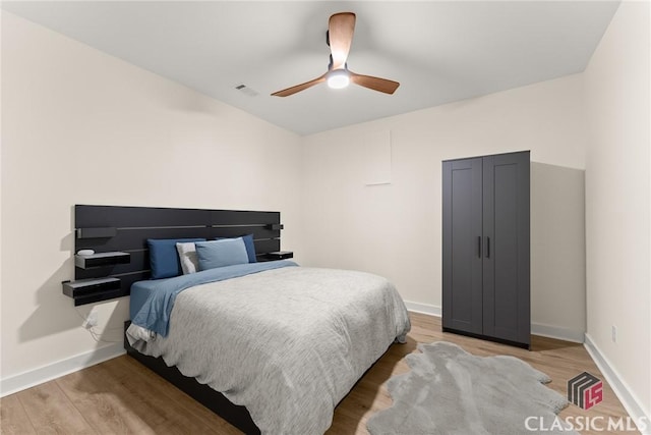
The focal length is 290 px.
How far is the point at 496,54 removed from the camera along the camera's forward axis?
8.74ft

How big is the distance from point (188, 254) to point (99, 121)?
143 centimetres

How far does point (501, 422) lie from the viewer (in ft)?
5.77

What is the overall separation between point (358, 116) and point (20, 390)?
441 centimetres

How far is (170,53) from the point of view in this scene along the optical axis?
8.75 feet

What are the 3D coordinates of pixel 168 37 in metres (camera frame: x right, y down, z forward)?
(-1.32, -1.51, 2.44)

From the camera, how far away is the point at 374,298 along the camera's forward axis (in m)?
2.41

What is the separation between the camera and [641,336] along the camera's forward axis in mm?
1776

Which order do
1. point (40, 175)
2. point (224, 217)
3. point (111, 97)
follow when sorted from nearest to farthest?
point (40, 175) → point (111, 97) → point (224, 217)

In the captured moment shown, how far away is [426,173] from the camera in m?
3.93

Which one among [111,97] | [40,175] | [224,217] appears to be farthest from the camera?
[224,217]

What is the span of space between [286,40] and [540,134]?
113 inches

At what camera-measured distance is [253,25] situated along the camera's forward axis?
2.28 metres

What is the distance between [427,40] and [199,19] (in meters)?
1.83

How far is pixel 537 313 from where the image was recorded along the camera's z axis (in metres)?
3.22

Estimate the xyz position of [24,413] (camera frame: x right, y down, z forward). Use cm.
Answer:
(-196, 127, 190)

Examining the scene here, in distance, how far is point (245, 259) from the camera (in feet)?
10.9

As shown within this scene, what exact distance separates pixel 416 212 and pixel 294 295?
2.45 metres

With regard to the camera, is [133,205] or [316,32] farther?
[133,205]

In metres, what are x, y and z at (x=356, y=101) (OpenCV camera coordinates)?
(0.40, -1.49, 3.74)

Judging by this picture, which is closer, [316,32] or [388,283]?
[316,32]

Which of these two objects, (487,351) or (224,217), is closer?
(487,351)

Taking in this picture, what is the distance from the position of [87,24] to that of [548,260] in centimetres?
480
